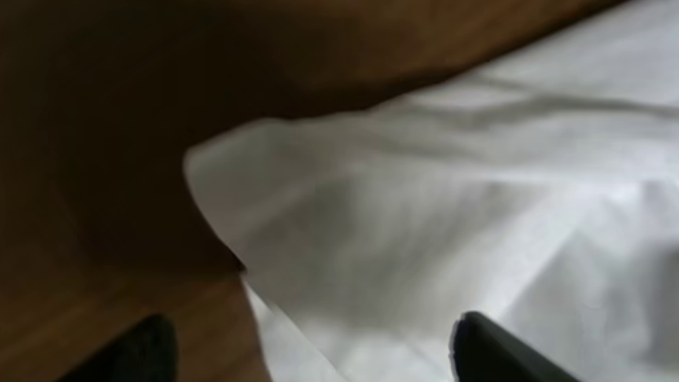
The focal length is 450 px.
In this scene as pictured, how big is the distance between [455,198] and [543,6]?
0.071 m

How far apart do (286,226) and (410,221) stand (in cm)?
4.0

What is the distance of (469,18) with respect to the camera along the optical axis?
0.147 m

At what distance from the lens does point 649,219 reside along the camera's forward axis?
0.154 metres

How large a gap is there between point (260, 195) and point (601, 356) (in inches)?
4.92

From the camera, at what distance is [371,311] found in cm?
14.6

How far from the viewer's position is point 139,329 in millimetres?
81

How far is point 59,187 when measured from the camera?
13.6 centimetres

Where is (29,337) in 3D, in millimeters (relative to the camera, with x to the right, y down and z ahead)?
(-98, 46, 136)

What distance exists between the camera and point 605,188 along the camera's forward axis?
0.151 meters

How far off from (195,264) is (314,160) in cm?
5.0

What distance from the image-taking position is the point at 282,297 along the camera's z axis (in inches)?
5.64

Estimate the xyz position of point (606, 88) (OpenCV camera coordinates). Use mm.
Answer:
(88, -34, 150)

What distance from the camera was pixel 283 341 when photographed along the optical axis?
144 millimetres

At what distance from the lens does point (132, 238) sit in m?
0.138

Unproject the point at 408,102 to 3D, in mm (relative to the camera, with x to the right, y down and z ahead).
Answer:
(22, -29, 145)

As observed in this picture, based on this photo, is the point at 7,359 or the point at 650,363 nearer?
the point at 7,359

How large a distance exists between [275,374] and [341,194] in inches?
2.42

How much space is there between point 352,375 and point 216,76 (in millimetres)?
106
